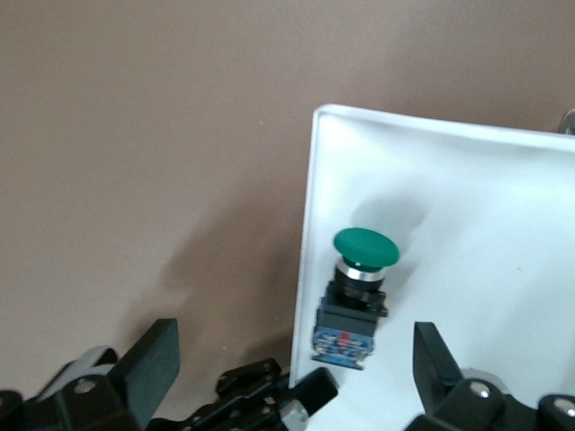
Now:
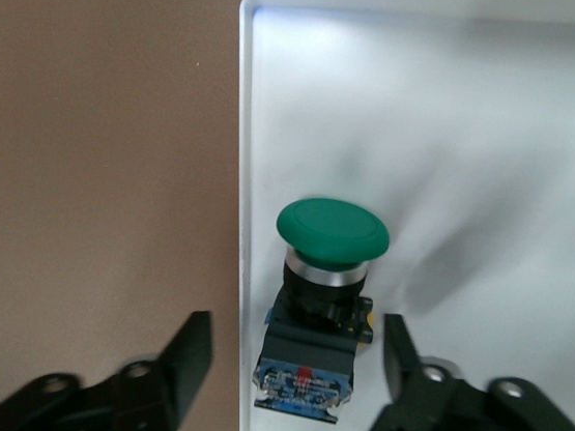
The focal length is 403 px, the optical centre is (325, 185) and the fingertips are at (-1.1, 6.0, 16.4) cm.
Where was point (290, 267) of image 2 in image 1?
[339, 269]
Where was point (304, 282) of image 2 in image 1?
[347, 278]
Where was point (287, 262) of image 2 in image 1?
[337, 265]
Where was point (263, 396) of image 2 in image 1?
[317, 352]
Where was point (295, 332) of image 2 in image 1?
[340, 309]
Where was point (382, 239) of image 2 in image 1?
[396, 255]
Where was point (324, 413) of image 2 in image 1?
[355, 363]
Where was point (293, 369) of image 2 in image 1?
[338, 333]
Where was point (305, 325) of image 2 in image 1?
[346, 305]
